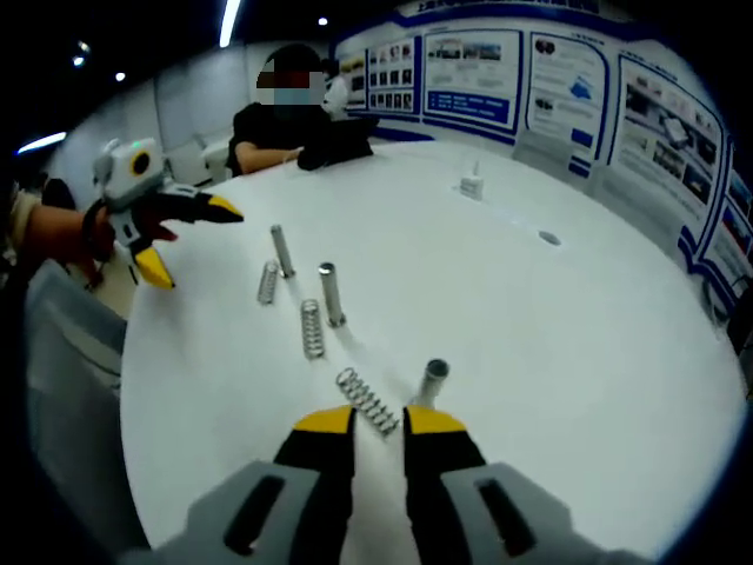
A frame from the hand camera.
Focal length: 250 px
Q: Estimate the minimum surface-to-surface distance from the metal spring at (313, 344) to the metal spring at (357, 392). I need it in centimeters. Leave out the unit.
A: 2
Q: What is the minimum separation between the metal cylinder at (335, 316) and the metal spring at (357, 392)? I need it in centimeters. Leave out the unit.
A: 4
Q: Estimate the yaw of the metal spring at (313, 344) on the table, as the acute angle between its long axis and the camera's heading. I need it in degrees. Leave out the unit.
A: 10
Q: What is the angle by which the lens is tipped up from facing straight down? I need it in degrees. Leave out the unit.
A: 48
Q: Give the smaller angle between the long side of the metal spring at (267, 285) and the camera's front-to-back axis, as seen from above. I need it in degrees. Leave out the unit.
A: 8
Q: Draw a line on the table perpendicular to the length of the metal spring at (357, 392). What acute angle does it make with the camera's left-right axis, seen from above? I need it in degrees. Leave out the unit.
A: 39
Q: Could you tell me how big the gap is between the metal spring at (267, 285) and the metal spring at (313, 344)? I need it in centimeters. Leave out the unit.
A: 3
